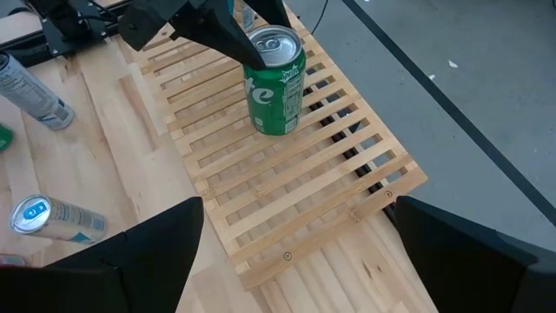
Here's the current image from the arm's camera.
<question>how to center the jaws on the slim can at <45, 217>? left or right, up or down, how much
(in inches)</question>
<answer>12.2 inches left and 5.7 inches down to line up with the slim can at <45, 217>.</answer>
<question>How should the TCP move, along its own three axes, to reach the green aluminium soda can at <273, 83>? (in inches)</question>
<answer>0.5 inches left, 1.1 inches up and 7.1 inches forward in the hand's frame.</answer>
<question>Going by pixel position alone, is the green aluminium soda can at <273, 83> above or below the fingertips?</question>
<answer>The green aluminium soda can at <273, 83> appears above the fingertips in the picture.</answer>
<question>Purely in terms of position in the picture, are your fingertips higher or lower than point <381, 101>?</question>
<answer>In the picture, the fingertips appear lower than point <381, 101>.</answer>
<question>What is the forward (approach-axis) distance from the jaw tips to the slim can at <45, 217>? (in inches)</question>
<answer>8.5 inches or so.</answer>
